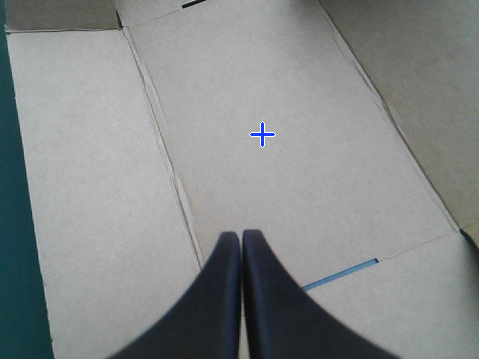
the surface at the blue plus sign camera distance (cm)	30.6
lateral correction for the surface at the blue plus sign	right
